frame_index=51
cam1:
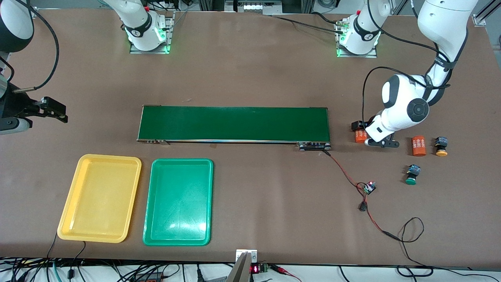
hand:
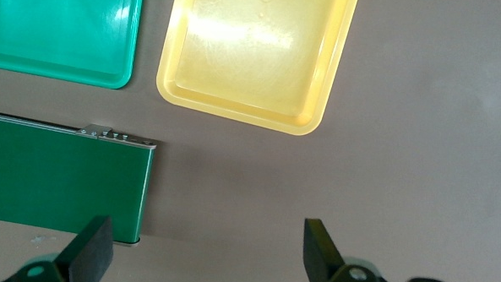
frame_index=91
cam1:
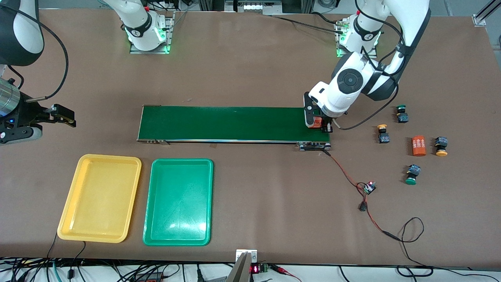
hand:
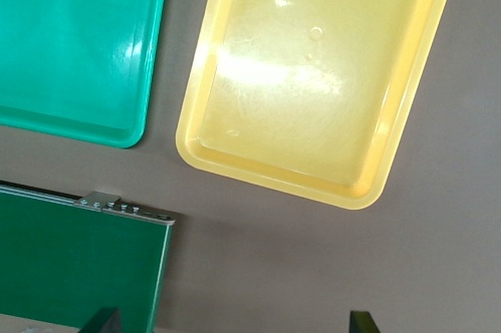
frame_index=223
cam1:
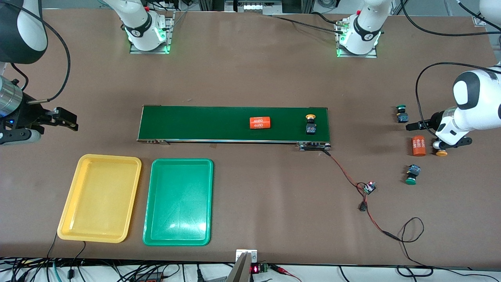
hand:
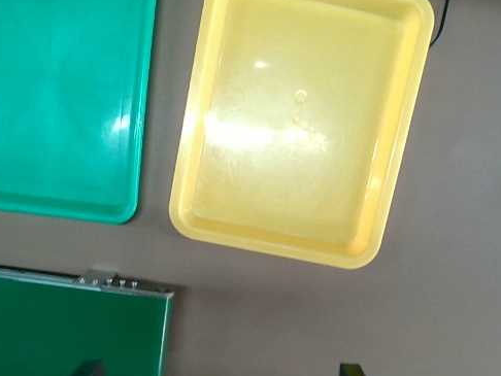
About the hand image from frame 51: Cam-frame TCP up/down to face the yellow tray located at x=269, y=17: up
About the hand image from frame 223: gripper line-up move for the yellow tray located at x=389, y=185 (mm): 180 right and 72 up
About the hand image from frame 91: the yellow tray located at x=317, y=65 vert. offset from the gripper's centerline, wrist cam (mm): 161 up
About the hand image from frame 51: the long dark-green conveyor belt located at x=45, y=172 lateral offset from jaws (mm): 259 left
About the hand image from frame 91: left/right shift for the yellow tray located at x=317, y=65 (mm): 80 right
